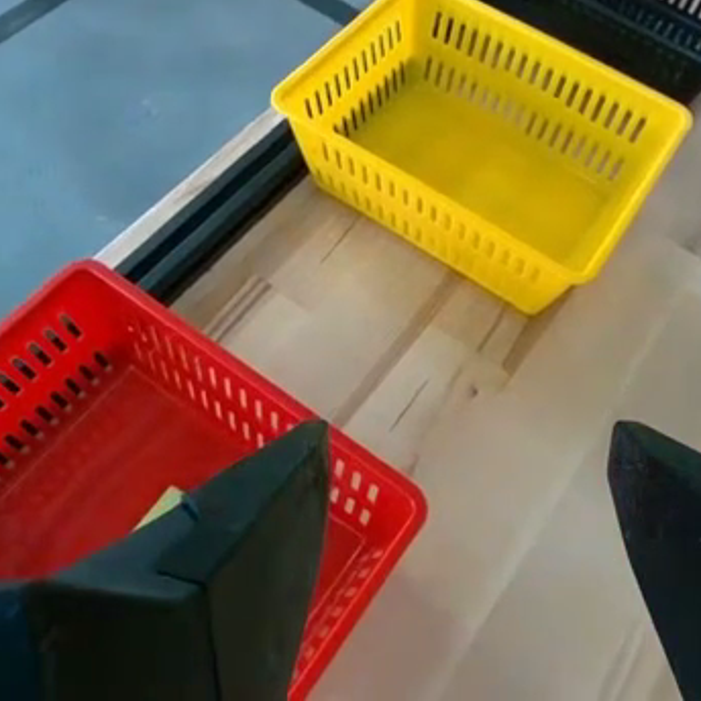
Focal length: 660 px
end effector to the red plastic bin near (9, 426) axial ... 11.6 centimeters
lateral correction for the red plastic bin near (9, 426) ... left
